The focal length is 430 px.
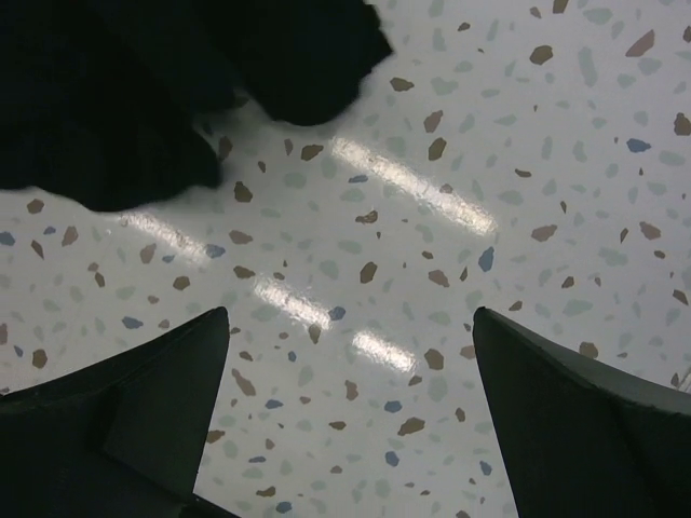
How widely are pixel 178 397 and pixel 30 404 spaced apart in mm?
43

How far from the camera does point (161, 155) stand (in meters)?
0.352

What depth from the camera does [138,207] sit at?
370mm

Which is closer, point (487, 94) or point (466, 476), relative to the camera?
point (487, 94)

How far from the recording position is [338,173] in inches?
14.22

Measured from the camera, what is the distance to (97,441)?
73 millimetres

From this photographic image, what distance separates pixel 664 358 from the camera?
0.373 m

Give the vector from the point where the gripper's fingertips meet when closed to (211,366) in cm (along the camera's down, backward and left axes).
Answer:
(1.3, 2.0, 4.2)

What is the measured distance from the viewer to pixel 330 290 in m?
0.375

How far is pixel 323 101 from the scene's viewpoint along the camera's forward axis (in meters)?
0.349

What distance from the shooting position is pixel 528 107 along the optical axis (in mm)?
350

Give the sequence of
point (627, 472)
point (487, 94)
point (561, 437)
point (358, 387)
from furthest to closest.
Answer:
point (358, 387) → point (487, 94) → point (561, 437) → point (627, 472)

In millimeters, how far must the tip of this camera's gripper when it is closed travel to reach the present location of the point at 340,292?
225

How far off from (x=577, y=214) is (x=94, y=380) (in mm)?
373

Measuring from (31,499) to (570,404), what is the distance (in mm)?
93

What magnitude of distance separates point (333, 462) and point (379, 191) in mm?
252

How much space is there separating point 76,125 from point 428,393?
1.235ft

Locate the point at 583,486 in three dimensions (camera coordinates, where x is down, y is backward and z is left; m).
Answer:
(0.041, -0.079, -0.043)

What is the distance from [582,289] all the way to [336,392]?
23.5cm

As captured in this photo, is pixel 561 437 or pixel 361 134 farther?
pixel 361 134

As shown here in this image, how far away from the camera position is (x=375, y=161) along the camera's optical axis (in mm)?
359

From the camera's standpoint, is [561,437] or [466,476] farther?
[466,476]

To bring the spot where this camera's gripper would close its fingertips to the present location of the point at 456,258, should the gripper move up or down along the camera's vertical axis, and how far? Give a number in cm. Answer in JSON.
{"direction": "up", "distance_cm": 2.4}

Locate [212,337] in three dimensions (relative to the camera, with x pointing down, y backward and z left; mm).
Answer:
(22, -130, 44)

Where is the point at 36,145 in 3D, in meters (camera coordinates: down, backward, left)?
(-0.101, -0.351, 0.266)

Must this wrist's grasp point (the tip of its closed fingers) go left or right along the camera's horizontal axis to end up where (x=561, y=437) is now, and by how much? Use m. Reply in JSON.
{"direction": "right", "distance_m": 0.044}

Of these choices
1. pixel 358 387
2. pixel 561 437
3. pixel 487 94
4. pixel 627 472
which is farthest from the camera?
pixel 358 387
